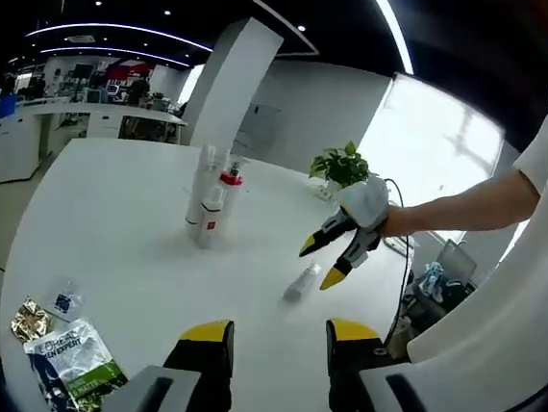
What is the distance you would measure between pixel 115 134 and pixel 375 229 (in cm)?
237.0

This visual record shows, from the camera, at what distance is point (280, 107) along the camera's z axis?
3165mm

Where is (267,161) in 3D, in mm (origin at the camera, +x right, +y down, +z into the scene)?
(-104, -743, 3321)

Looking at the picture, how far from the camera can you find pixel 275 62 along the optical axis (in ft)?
10.673

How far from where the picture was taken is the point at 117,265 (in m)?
0.222

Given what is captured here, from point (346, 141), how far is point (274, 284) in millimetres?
2597

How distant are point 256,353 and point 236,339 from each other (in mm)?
32

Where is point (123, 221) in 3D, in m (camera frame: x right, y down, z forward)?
(-0.284, 0.021, 0.306)

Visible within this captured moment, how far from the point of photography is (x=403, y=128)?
205.3 centimetres

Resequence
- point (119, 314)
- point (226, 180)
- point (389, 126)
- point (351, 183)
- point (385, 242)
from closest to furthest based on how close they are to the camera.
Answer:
point (119, 314) < point (226, 180) < point (385, 242) < point (351, 183) < point (389, 126)

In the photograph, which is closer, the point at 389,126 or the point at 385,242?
the point at 385,242

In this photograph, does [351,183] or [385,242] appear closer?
[385,242]

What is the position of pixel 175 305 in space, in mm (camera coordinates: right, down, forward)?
(-130, 126, 218)

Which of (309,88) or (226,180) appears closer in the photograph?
(226,180)

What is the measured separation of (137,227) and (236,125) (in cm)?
276.5

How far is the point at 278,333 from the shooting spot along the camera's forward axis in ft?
0.800

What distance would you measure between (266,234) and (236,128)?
268.4 centimetres

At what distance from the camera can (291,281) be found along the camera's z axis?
36.7 cm

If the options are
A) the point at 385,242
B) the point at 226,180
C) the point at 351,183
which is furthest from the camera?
the point at 351,183

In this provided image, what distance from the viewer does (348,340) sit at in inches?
2.91

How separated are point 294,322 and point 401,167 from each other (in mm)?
2460

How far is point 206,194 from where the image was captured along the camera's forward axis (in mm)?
332

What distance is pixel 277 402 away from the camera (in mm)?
144
